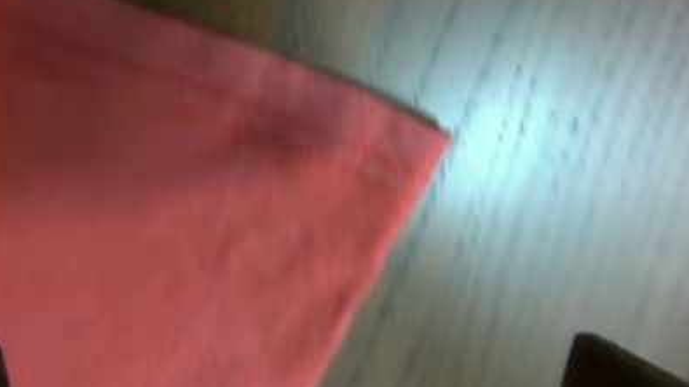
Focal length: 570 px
The off-center distance of the red fabric located at (44, 173) from the gripper centerline is 0.06 metres to the left.
Only counting the approach direction, the red fabric located at (44, 173) is forward of the fingertip plane by 0.05 metres.
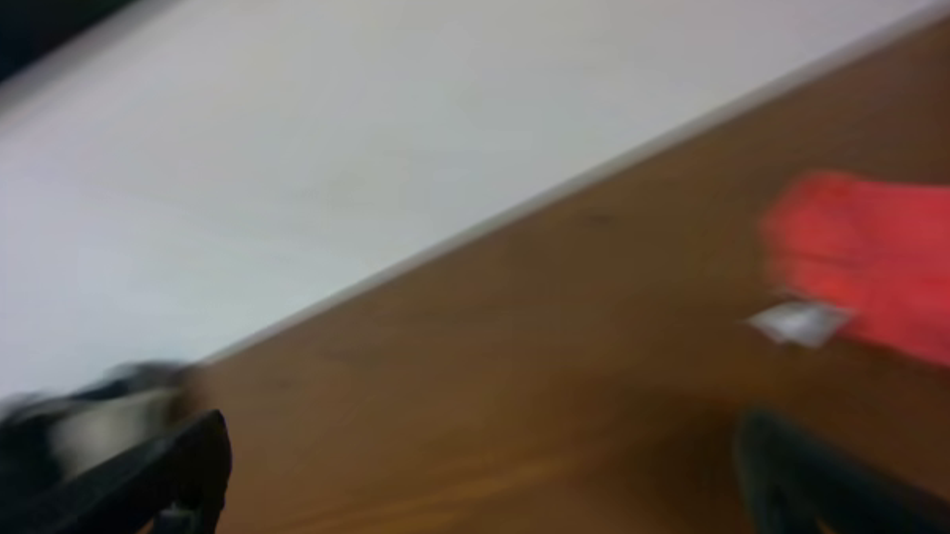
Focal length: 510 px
The off-center distance of the red fabric located at (878, 242) from the gripper centerline is 0.30 metres to the right.
Only counting the approach direction, the red fabric located at (878, 242) is forward of the fingertip plane by 0.29 metres.
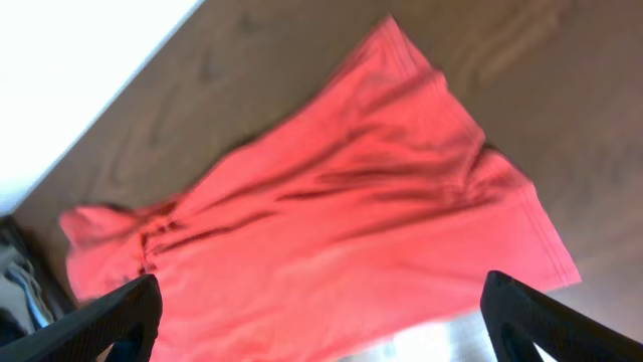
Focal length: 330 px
The off-center distance of the red fabric located at (334, 240) from the gripper centerline is 0.02 metres to the right.
Only counting the approach direction, the red fabric located at (334, 240) is forward of the fingertip plane by 0.30 metres.
